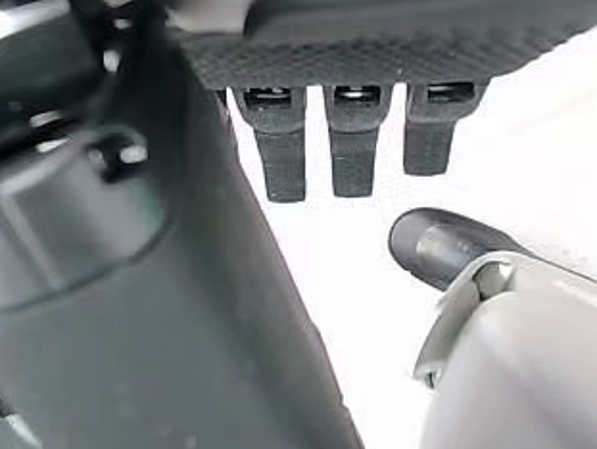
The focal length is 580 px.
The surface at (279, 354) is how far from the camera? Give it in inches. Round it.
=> 3 inches
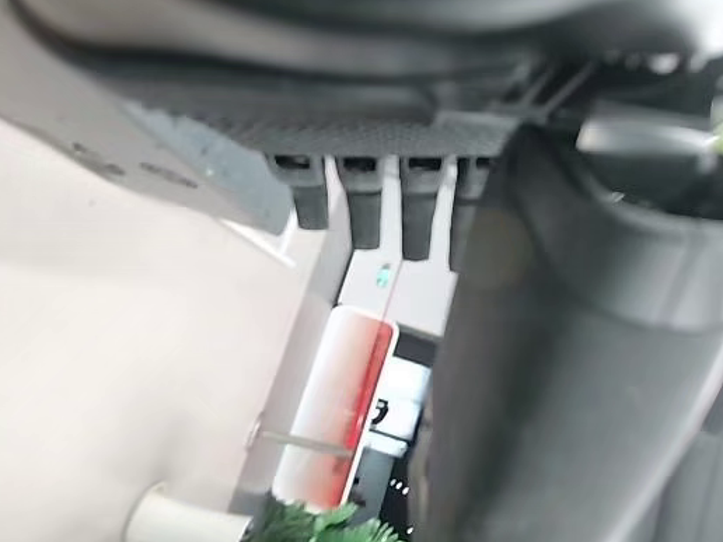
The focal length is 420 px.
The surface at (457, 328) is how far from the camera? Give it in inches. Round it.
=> 3 inches
